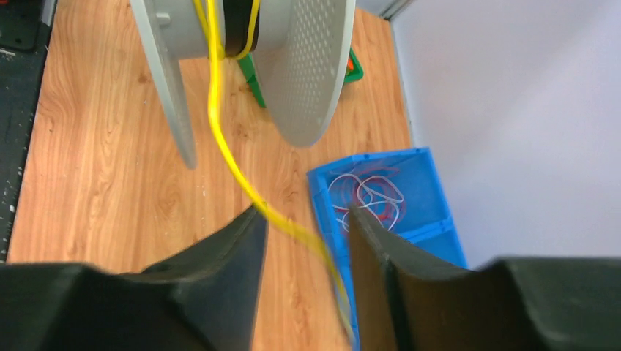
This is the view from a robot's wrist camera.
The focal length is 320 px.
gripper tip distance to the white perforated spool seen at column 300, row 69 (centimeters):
7
